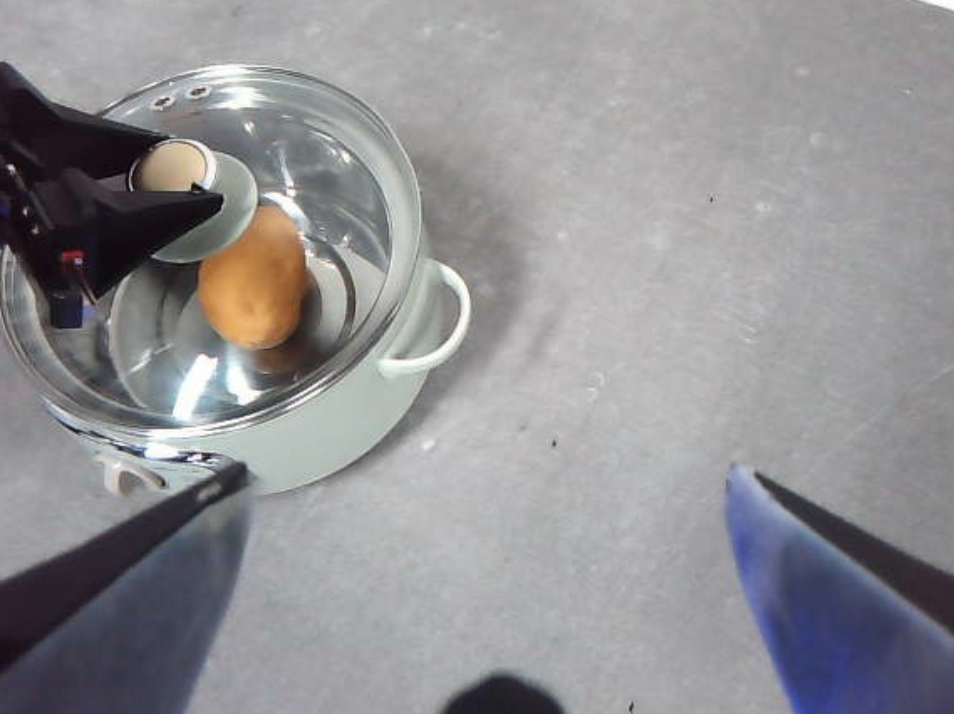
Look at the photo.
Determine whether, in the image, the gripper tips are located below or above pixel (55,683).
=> Above
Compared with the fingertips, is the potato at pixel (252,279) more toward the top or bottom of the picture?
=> Top
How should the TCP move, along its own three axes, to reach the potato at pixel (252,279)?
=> Left 14.1cm, down 5.9cm and forward 31.6cm
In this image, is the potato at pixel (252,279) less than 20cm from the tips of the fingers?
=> No
